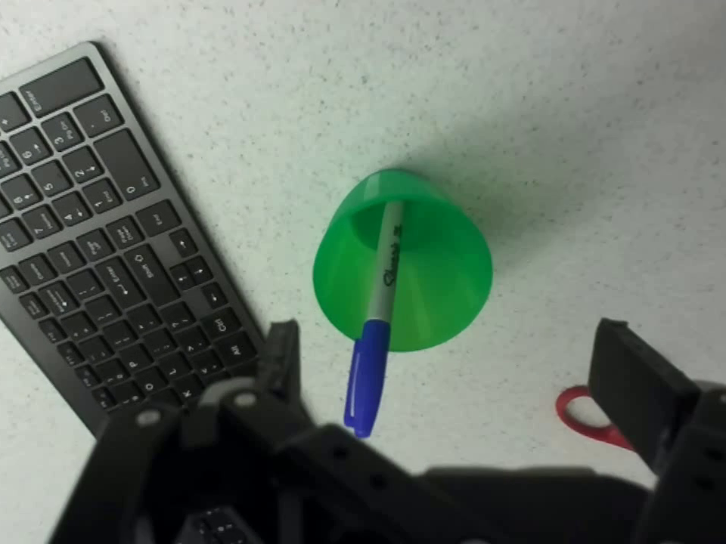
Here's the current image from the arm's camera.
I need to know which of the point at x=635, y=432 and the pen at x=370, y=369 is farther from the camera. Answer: The pen at x=370, y=369
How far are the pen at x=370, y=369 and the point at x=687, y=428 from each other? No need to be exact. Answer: 14 cm
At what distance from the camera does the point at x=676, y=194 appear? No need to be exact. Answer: 31 cm
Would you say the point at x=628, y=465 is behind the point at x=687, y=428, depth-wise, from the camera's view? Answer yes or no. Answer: Yes
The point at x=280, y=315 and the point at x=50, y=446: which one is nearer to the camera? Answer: The point at x=280, y=315
